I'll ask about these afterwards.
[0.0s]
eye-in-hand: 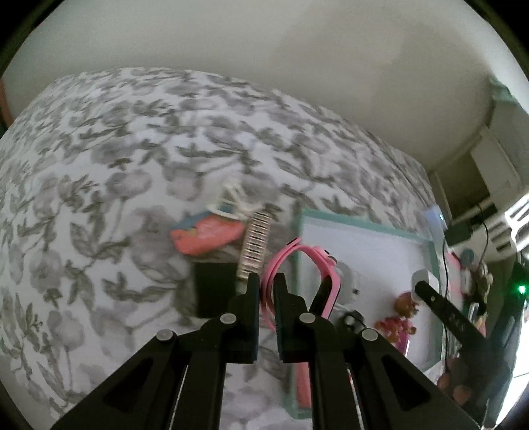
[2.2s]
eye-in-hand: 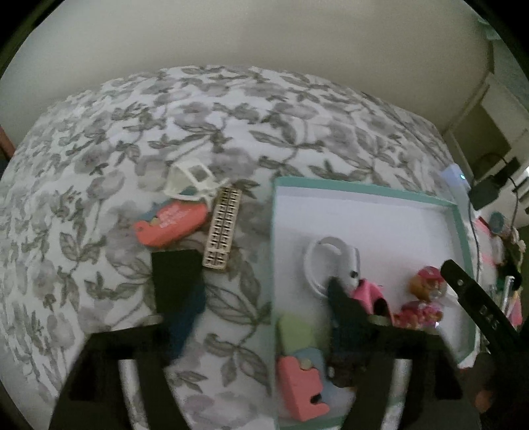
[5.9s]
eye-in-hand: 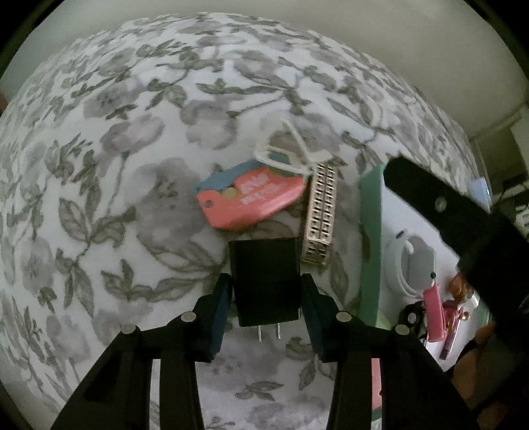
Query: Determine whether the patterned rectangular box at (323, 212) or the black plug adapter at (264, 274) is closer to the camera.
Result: black plug adapter
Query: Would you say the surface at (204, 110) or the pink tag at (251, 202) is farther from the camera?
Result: surface at (204, 110)
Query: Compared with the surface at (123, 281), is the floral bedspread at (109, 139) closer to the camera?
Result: no
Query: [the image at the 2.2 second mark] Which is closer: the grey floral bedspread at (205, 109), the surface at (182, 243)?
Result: surface at (182, 243)
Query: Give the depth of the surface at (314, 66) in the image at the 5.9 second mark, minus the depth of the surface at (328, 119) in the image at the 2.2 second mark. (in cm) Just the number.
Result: -7.2
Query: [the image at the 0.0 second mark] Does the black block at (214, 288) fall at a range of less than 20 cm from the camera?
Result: yes
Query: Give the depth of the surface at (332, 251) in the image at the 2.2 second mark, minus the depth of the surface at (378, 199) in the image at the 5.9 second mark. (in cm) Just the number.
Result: 4.8
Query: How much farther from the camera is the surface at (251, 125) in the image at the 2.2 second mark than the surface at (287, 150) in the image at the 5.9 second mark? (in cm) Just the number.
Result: 10.4
